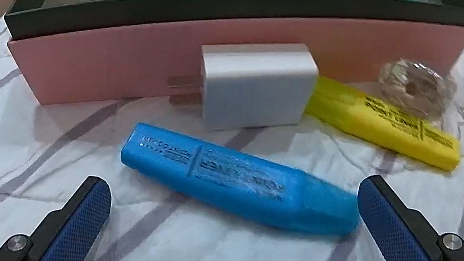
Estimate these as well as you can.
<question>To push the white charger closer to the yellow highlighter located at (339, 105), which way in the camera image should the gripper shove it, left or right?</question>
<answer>right</answer>
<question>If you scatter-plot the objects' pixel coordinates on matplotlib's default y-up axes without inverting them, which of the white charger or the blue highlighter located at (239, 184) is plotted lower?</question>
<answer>the white charger</answer>
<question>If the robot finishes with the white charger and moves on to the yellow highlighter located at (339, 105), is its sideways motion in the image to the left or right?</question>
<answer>right</answer>
